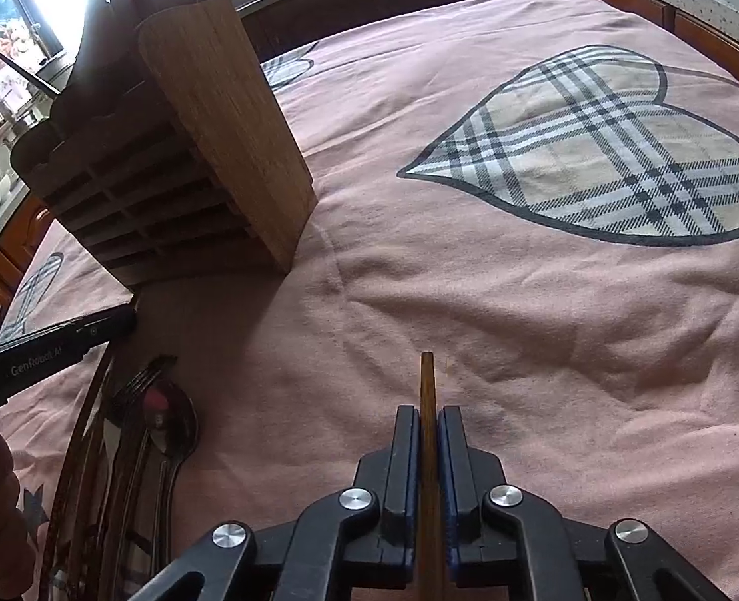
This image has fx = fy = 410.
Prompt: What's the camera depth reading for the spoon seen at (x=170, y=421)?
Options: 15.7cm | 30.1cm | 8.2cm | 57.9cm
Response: 15.7cm

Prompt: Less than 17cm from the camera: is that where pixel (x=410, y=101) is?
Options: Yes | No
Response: No

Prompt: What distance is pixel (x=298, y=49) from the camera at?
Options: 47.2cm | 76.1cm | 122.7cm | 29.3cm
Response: 47.2cm

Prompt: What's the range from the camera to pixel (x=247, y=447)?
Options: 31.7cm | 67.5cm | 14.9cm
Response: 14.9cm

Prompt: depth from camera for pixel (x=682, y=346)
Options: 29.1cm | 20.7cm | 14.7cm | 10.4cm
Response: 10.4cm

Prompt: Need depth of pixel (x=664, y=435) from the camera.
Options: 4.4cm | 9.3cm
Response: 9.3cm

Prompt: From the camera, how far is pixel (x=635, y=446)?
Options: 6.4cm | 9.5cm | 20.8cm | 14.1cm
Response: 9.5cm

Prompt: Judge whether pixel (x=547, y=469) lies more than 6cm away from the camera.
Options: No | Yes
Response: Yes

